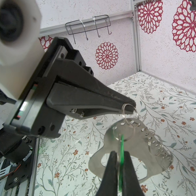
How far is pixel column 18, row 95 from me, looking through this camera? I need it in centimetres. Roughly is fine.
Pixel column 18, row 95 sits about 12 centimetres away.
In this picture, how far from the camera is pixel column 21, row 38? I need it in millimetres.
The depth is 76 millimetres.
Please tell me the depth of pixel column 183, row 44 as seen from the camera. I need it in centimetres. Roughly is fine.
The camera is 45 centimetres from pixel column 183, row 44.
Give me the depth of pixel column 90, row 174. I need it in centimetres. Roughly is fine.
Maybe 35 centimetres.
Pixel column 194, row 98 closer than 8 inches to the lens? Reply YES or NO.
NO
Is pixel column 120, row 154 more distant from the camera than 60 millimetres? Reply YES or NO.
YES
